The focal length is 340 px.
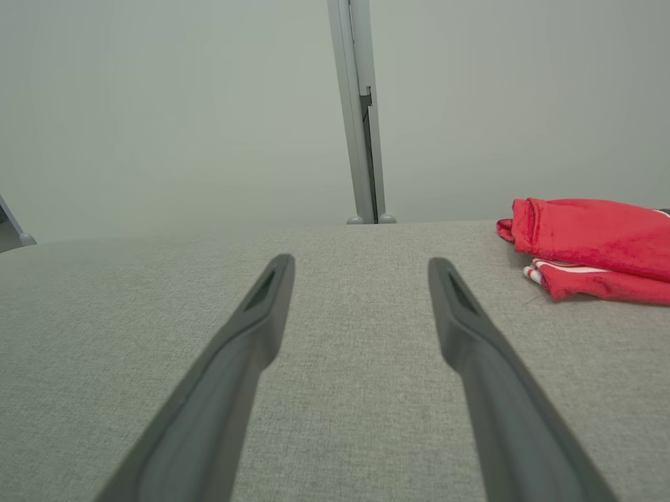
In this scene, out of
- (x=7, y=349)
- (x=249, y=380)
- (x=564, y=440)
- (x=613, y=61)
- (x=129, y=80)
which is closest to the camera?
(x=564, y=440)

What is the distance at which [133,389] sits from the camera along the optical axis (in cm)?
25.3

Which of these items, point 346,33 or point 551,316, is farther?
point 346,33

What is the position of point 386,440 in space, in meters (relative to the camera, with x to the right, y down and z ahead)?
(0.029, 0.107, 0.189)

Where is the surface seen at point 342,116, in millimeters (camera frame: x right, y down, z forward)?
(13, -256, 645)

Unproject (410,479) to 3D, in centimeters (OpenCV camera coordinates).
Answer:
(3.9, 11.8, 17.1)

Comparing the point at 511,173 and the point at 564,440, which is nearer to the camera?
the point at 564,440

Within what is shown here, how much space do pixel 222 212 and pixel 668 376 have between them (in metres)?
0.812

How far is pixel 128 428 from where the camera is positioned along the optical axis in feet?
0.741

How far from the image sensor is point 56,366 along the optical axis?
0.942ft

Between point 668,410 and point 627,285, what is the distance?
0.341ft

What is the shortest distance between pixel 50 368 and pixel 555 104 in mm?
745

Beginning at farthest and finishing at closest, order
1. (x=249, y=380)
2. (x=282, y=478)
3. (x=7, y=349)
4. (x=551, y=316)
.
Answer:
(x=7, y=349), (x=551, y=316), (x=282, y=478), (x=249, y=380)

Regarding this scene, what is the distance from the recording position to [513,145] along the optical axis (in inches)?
23.46

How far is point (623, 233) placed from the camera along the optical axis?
0.901ft

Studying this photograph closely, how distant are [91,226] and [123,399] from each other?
882 mm

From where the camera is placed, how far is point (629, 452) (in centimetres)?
16.0

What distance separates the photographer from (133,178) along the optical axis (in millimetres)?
834

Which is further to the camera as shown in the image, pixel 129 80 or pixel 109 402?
pixel 129 80

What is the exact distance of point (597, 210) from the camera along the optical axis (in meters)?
0.317

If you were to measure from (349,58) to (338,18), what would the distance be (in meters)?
0.063

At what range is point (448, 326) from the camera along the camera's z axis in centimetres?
8.3

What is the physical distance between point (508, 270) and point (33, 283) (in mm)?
547
